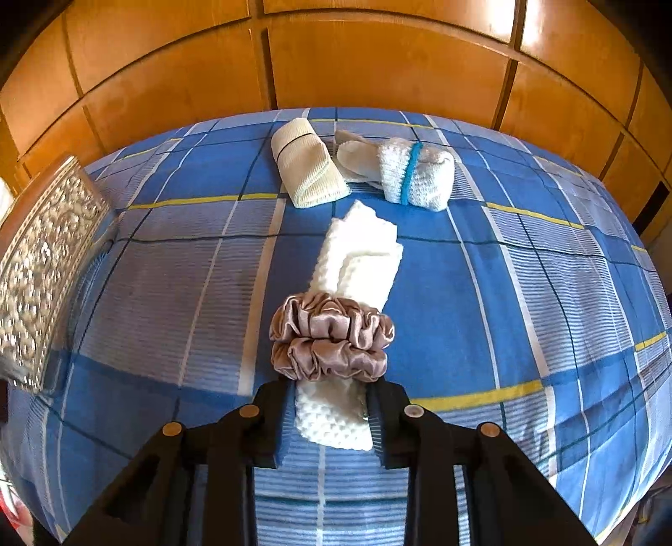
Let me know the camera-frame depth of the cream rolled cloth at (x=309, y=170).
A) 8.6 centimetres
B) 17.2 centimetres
B
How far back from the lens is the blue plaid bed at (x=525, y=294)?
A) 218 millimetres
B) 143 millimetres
B
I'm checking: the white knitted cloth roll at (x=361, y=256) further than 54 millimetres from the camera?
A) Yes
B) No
A
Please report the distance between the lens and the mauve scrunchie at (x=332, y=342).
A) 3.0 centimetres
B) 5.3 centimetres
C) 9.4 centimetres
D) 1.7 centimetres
C
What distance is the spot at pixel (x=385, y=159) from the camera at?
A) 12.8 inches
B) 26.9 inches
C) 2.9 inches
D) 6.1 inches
D
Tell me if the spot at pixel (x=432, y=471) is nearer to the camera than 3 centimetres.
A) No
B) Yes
A
